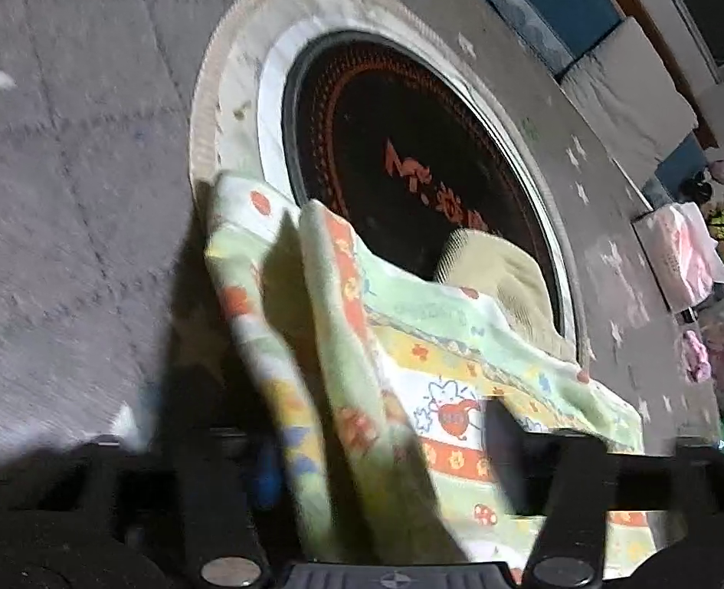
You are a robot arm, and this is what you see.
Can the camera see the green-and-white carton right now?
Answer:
No
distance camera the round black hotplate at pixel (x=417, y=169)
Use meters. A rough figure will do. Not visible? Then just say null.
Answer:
0.30
